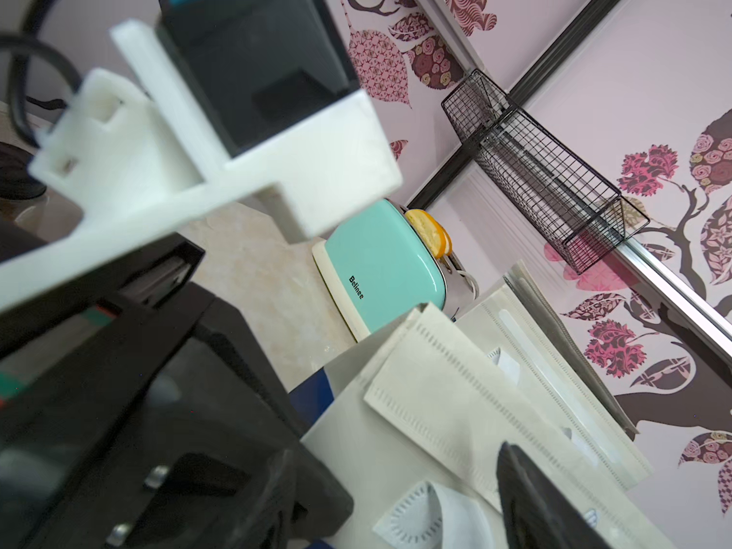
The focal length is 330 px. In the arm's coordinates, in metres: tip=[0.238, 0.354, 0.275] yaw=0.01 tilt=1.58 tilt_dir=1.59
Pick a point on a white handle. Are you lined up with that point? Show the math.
White handle: pixel (448, 529)
Spot straight below the gripper: (323, 523)
Offset right in the image ≈ 0.041 m
Offset up in the image ≈ 0.007 m
Image right, in the arm's axes = (cos(yaw), sin(yaw)) = (cos(0.01), sin(0.01)) = (1.000, 0.010)
Image up, in the arm's axes = (-sin(yaw), cos(yaw)) = (-0.010, 1.000)
Move = offset right × image right + offset up × image up = 0.041 × (1.000, 0.010) + 0.007 × (-0.010, 1.000) = (0.041, 0.007) m
New position = tip + move = (0.238, 0.354) + (0.041, 0.007) = (0.279, 0.361) m
Length of the move = √(0.041² + 0.007²) = 0.042 m
Lined up (within 0.02 m)? 0.042 ≥ 0.02, so no
